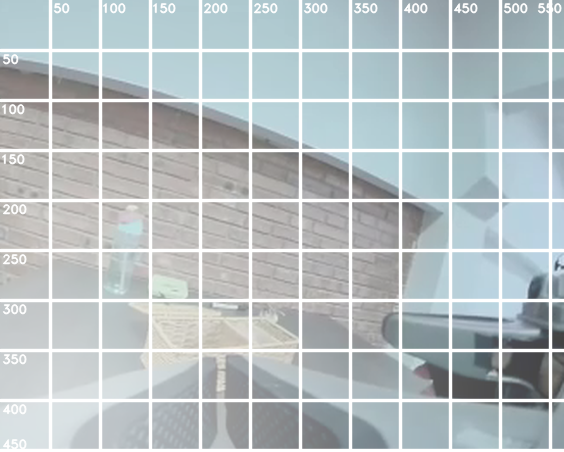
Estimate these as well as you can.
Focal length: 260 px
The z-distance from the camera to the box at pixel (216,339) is 53 centimetres.
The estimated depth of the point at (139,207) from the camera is 87 centimetres.
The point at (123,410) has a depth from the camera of 6 centimetres.
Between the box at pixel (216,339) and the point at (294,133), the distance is 77 centimetres.
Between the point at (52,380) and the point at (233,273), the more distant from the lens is the point at (233,273).
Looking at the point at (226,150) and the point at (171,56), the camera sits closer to the point at (171,56).
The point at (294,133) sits 98 centimetres from the camera.
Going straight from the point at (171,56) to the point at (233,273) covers 87 centimetres.
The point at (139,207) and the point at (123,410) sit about 96 centimetres from each other.
